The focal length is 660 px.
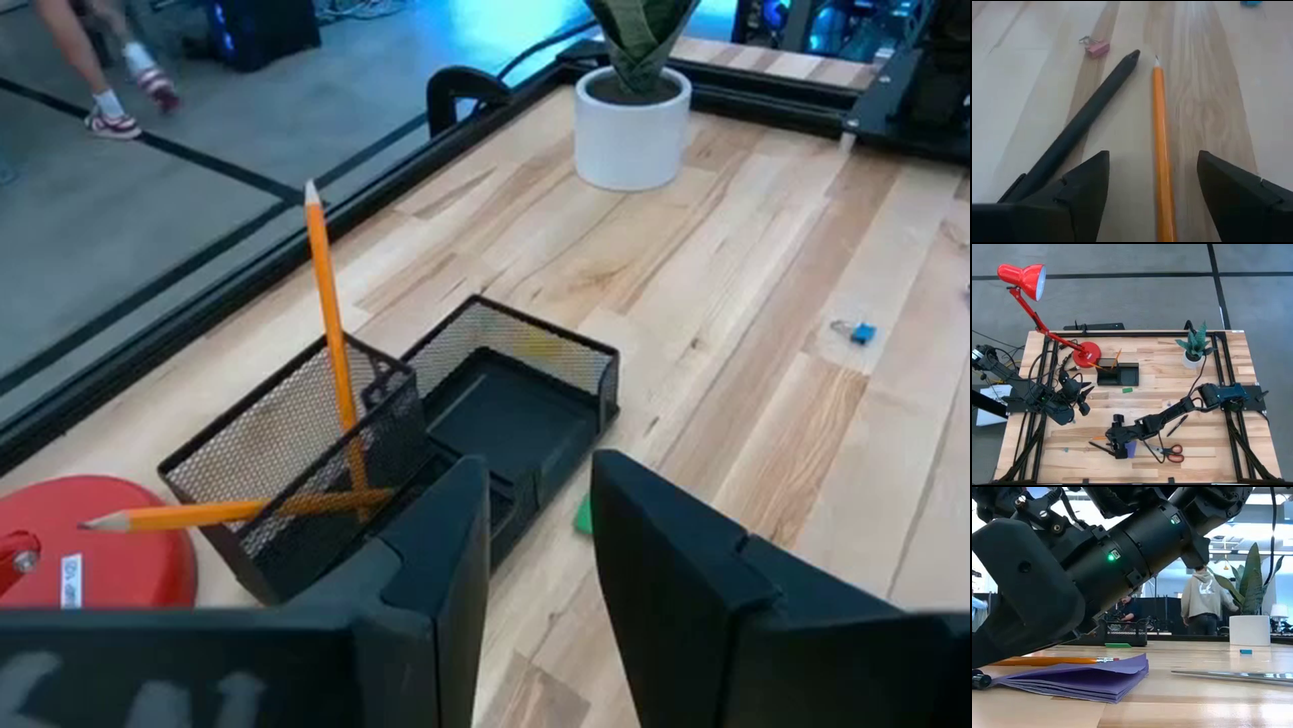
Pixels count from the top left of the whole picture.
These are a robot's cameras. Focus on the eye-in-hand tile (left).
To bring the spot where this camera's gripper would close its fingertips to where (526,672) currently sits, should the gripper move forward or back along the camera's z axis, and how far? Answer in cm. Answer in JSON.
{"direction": "forward", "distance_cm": 18.2}

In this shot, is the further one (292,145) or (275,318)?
(292,145)

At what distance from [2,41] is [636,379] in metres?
4.75

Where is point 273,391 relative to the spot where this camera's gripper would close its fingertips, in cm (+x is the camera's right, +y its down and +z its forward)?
(-10.6, -0.8, 18.8)

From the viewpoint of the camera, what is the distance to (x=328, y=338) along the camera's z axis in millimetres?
306

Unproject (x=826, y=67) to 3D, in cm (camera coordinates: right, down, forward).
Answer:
(37.4, -32.4, 71.2)

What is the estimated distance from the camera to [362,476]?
0.30 m

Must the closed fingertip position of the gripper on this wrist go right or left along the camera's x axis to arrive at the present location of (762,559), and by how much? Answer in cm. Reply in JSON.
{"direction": "right", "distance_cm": 1.9}

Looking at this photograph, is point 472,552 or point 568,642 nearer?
point 472,552

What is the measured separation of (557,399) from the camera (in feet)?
1.32

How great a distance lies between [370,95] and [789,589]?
302.6cm

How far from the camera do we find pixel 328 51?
126.59 inches

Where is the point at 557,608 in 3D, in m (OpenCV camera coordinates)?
(0.034, 0.117, 0.312)

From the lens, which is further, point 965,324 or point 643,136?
point 643,136

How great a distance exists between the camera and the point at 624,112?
0.52m

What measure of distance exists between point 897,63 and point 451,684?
2.564 feet

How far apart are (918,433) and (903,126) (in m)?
0.34

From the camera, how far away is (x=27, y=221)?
2.29 meters

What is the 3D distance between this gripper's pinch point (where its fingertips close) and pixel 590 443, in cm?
27.2

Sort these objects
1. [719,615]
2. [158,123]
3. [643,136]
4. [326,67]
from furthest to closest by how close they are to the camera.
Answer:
[326,67] > [158,123] > [643,136] > [719,615]

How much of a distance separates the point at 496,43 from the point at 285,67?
3.300ft

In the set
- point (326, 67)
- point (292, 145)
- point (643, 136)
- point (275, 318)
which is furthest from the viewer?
point (326, 67)

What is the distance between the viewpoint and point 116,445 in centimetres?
40.7

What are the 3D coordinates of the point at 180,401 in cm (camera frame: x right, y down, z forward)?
(-20.1, 2.5, 43.1)

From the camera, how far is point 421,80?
2.87 meters

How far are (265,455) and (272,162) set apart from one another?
7.804ft

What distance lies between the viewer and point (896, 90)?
1.999 ft
